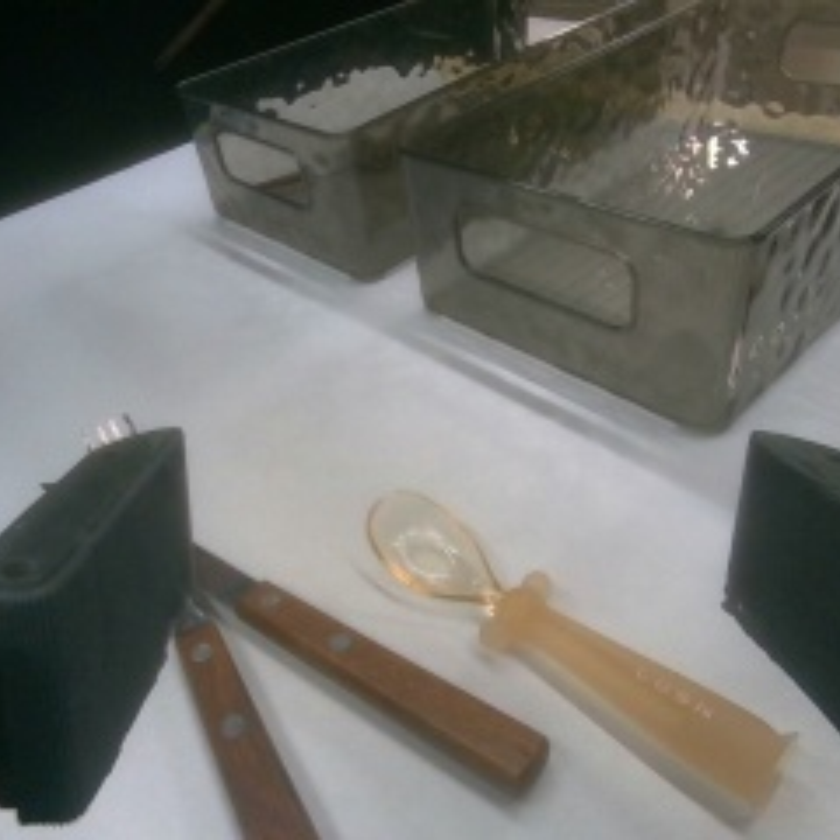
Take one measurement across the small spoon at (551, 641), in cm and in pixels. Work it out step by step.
Physical size ≈ 13.7 cm
Edges: (369, 521), (772, 787)
Size in the image = √((772 − 369)² + (787 − 521)²) = 483 px
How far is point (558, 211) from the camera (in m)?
0.258
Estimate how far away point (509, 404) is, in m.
0.295
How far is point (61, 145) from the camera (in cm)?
110.5
